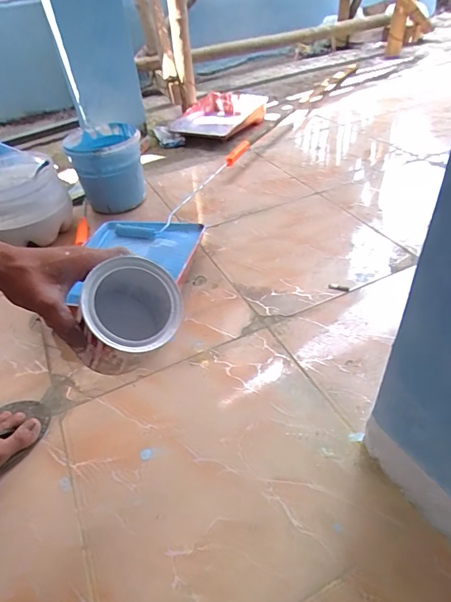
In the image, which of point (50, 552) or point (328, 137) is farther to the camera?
point (328, 137)

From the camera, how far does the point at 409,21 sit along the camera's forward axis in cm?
217.4

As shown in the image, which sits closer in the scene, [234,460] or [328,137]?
[234,460]

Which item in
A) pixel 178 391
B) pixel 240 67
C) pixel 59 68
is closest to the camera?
pixel 178 391

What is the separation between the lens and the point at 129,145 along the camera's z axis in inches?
43.62

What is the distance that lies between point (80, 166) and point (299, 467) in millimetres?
957

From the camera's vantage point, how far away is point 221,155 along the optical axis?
1.450 metres

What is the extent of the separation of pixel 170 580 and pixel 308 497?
0.659 feet

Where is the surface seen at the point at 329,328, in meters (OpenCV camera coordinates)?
(0.200, 0.054, 0.779)

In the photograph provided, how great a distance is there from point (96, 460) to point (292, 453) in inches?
11.57

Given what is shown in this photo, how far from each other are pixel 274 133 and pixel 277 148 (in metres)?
0.175

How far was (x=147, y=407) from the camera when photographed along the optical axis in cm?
67.1

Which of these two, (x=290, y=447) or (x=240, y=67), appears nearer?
(x=290, y=447)

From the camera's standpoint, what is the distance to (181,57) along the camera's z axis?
66.68 inches

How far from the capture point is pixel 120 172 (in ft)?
3.631

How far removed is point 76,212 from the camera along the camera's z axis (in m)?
1.247

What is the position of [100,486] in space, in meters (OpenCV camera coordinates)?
(-0.180, 0.267, 0.582)

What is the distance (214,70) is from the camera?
2.493m

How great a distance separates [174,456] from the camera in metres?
0.602

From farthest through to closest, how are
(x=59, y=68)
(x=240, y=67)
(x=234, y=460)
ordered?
(x=240, y=67) → (x=59, y=68) → (x=234, y=460)

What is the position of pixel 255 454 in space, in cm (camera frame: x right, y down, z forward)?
(4.4, 22.5, 59.3)

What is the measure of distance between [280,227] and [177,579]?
81.0 cm

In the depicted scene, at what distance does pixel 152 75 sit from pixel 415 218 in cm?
146.5
